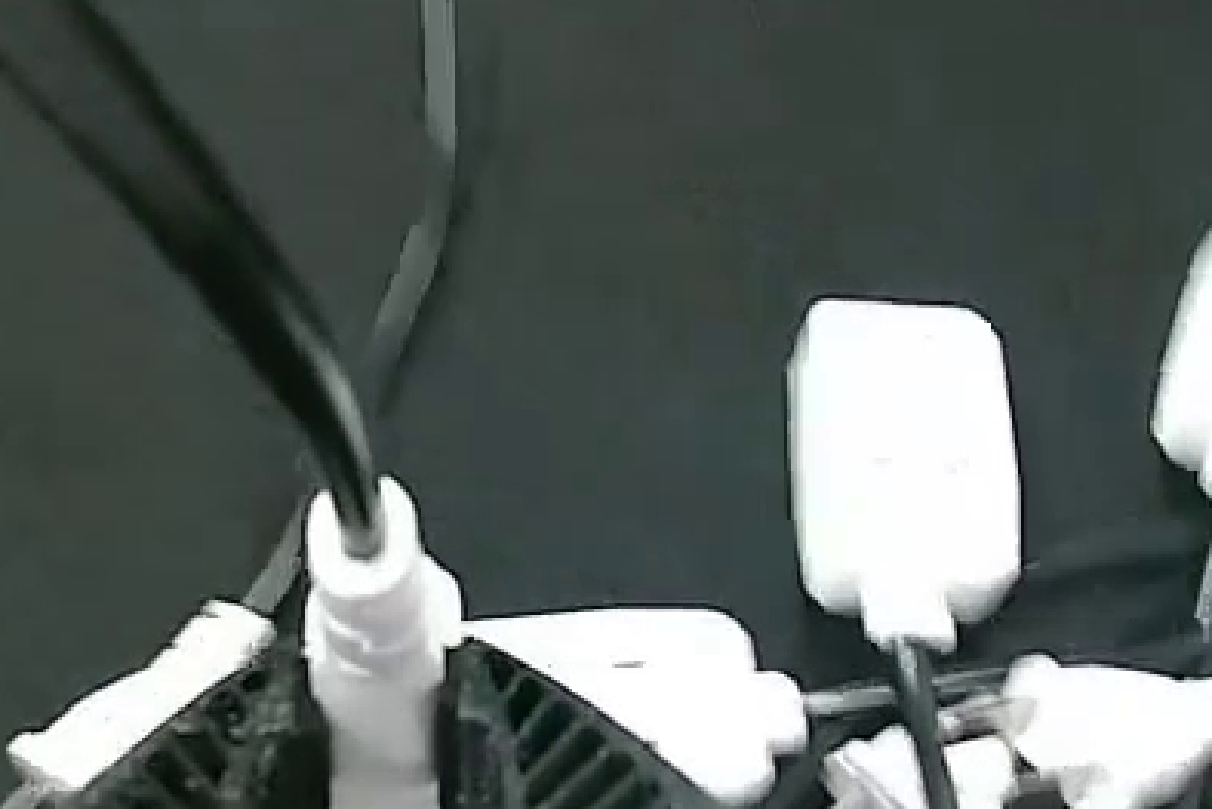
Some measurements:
In this image, the depth of the white plug @ <899, 398> is roughly 215 millimeters.
Edge to edge, the white plug @ <899, 398> spans 33 millimeters.
